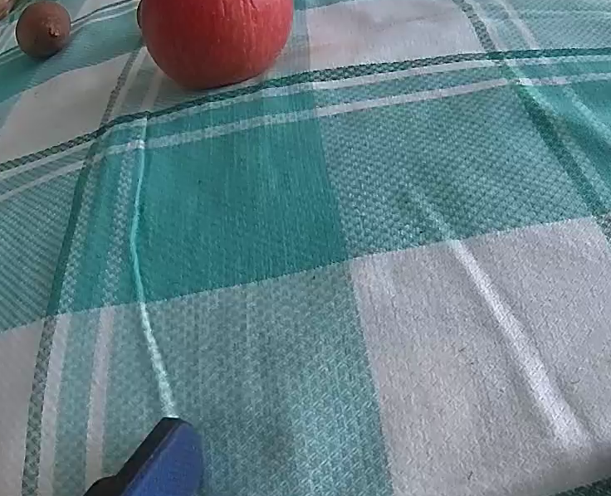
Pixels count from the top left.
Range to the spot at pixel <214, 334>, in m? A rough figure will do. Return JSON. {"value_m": 0.14}
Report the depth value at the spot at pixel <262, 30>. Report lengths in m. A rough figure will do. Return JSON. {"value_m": 0.19}
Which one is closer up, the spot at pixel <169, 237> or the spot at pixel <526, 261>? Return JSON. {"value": "spot at pixel <526, 261>"}
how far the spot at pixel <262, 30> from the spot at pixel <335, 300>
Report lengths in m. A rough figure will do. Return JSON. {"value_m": 0.12}
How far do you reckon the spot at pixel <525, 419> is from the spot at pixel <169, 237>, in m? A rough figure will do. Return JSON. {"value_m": 0.12}
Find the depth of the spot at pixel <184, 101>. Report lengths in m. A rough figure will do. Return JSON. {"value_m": 0.21}
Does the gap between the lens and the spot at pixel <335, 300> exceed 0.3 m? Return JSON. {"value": false}
